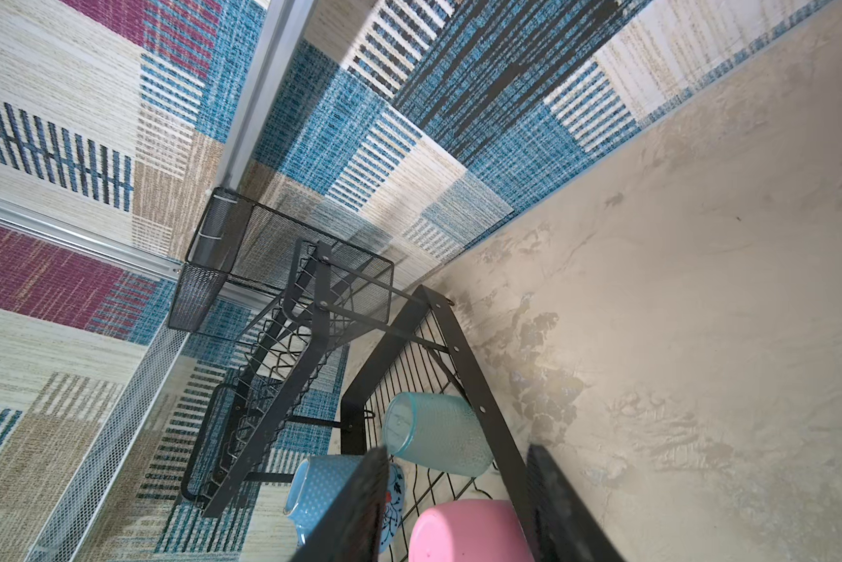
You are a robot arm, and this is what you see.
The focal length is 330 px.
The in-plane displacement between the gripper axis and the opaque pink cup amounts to 1 cm right and 20 cm down.
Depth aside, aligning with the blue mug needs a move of 14 cm left and 24 cm down.
